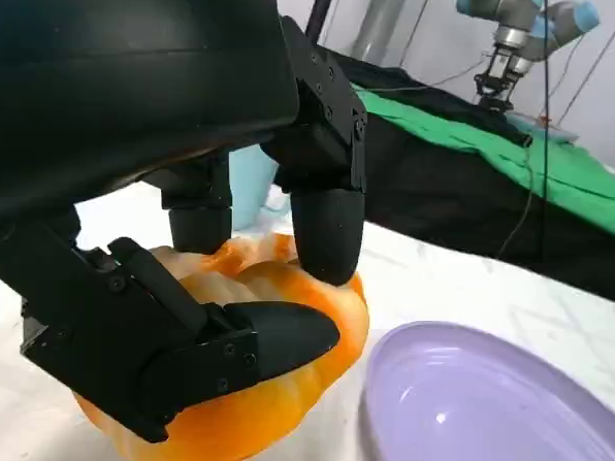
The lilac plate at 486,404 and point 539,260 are 536 mm apart.
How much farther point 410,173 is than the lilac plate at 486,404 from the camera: 429 mm.
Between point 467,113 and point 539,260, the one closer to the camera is point 539,260.
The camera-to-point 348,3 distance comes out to 1668 mm.
